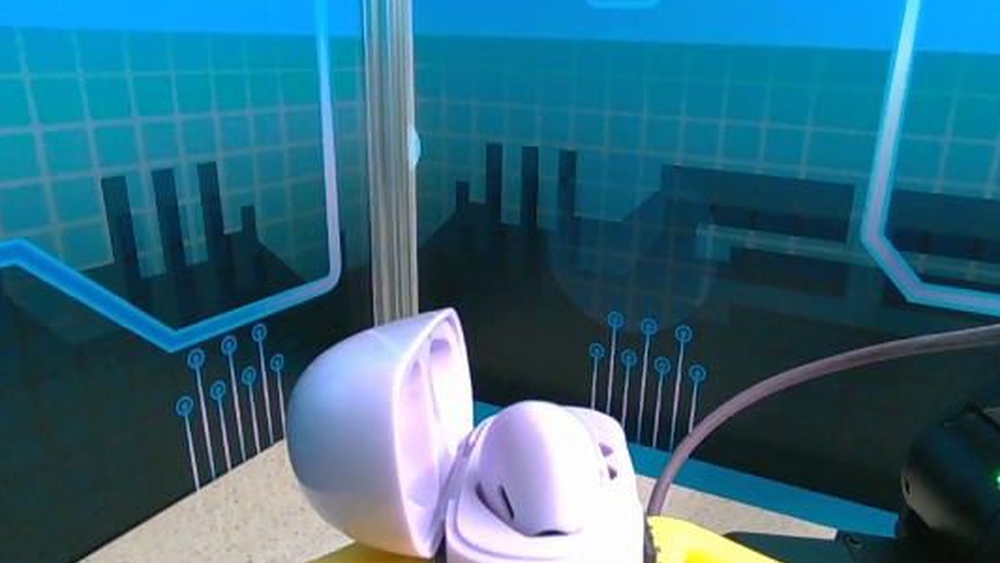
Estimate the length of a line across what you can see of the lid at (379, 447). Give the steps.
True size ~ 2.4 cm
Endpoints: (379, 327), (379, 548)
Apparent size = 548 - 327 = 221 px
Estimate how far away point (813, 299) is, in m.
0.667
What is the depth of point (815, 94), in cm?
61.9
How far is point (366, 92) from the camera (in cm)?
79.2
